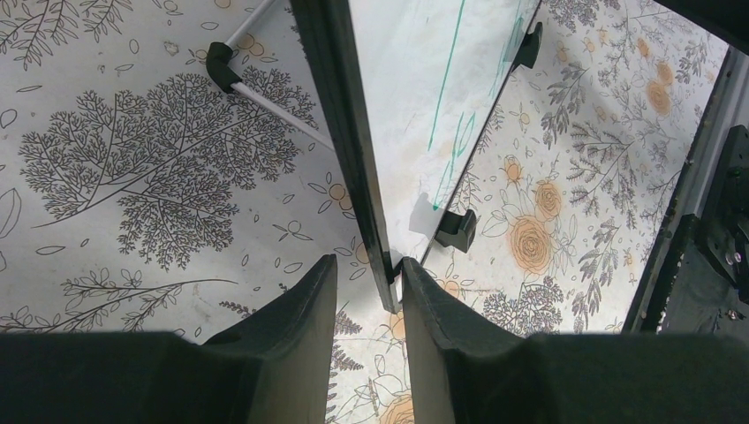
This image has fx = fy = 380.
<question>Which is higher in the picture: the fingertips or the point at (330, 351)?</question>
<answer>The fingertips.</answer>
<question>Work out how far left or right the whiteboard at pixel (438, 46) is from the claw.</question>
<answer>Right 16 millimetres.</answer>
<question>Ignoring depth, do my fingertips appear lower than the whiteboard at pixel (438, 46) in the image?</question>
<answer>Yes.</answer>
